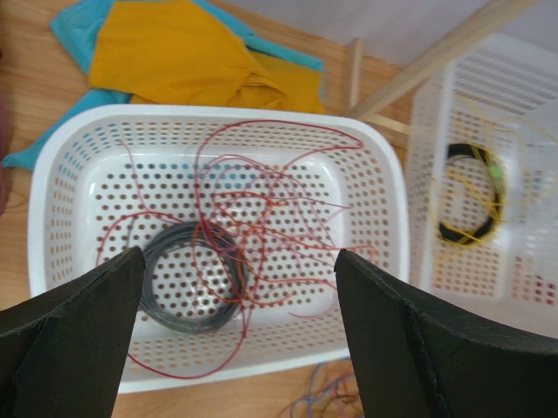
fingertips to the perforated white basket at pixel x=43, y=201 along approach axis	11.2 centimeters
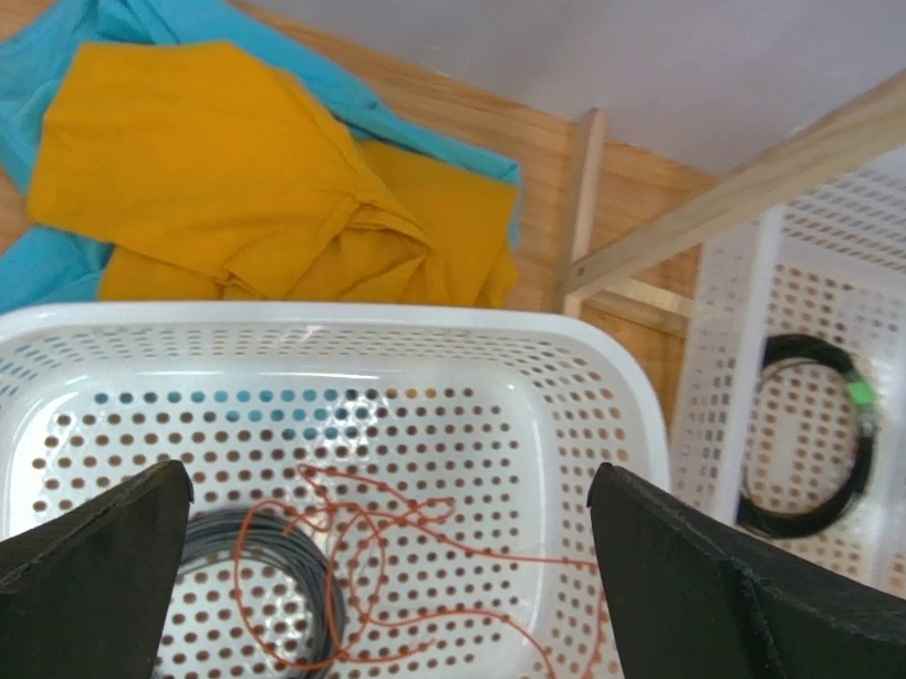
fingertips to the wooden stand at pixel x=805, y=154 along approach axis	18.9 centimeters
